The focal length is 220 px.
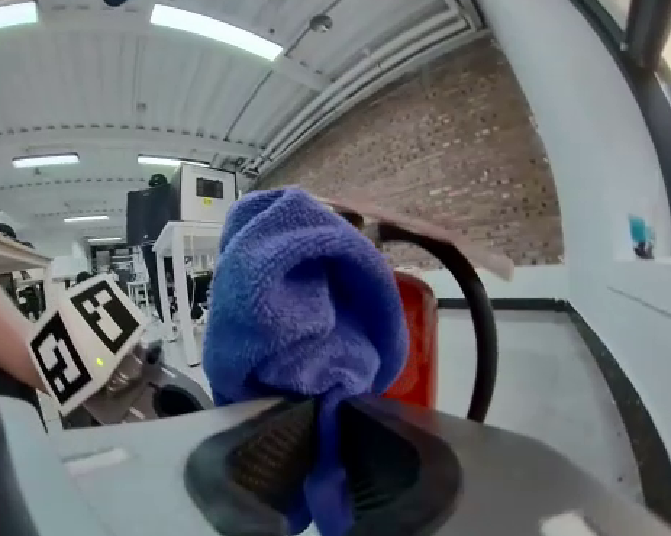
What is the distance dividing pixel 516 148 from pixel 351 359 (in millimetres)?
2201

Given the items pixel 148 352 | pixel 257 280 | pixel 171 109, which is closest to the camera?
pixel 257 280

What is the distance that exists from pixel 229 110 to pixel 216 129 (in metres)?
0.510

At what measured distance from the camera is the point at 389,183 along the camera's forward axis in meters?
2.292

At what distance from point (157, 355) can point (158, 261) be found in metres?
1.837

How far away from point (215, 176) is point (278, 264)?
5.546 feet

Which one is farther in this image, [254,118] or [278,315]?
[254,118]

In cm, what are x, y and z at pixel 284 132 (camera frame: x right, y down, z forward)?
(-73.1, -199.2, 290.0)

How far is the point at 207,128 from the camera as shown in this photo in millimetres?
2885

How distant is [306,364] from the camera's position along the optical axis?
9.3 centimetres

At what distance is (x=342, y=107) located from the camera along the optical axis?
2.547 m

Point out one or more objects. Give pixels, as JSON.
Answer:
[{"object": "cloth", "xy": [299, 296]}, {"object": "extinguisher", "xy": [416, 339]}]

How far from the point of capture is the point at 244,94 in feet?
7.901

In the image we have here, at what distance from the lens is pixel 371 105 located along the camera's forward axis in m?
2.331

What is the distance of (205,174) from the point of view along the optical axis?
4.389 ft

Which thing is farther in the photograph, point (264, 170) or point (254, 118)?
point (264, 170)

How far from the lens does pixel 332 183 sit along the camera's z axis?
290.2cm

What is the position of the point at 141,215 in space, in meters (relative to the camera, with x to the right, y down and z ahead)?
(-1.513, -0.436, 1.357)
